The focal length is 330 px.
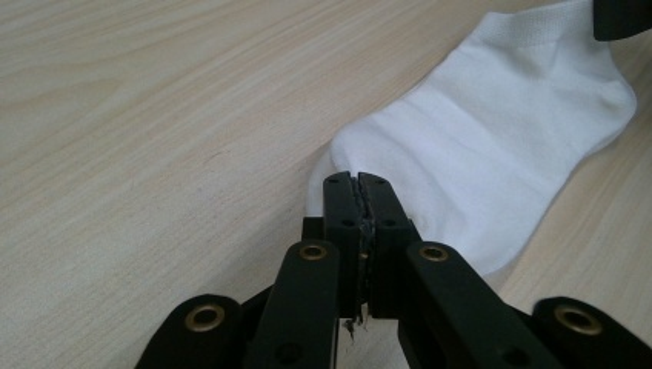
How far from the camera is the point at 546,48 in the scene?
17.4 centimetres

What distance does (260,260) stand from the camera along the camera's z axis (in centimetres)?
12.3

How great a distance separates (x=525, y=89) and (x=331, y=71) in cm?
9.6

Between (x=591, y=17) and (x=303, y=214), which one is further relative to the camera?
(x=591, y=17)

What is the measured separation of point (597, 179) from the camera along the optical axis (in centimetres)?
16.7

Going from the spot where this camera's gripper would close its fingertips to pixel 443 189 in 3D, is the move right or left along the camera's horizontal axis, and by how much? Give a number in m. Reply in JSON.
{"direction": "right", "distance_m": 0.036}

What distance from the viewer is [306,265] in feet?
0.22

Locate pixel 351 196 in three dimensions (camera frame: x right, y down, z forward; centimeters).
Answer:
(0.7, 0.3, 9.0)

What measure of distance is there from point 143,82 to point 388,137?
0.11 meters

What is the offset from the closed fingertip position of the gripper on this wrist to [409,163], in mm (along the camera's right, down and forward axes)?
(22, -15, 13)

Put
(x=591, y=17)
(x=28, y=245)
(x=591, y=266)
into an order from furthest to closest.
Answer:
(x=591, y=17)
(x=591, y=266)
(x=28, y=245)

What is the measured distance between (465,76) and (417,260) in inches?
5.24

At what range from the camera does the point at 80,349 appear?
0.334ft

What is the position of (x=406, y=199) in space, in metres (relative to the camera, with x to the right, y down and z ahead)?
(0.028, 0.005, 0.114)

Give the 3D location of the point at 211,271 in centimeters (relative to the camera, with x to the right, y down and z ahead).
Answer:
(-4.1, 3.1, 11.8)

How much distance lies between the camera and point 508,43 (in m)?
0.17

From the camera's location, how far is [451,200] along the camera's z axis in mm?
129

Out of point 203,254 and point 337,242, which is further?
point 203,254

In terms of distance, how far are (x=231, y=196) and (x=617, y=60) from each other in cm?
25.8

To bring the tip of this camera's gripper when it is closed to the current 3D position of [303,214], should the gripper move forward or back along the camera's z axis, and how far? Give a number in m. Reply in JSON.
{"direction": "forward", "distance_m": 0.019}

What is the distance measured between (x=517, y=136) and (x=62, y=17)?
229 millimetres

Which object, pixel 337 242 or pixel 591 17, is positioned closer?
pixel 337 242

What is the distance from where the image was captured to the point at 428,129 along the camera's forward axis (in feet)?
0.50

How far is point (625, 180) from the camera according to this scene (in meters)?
0.17

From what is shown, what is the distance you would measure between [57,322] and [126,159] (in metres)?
0.06

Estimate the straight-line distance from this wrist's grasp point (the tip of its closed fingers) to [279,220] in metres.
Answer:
0.03

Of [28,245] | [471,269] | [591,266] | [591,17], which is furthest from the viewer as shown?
[591,17]
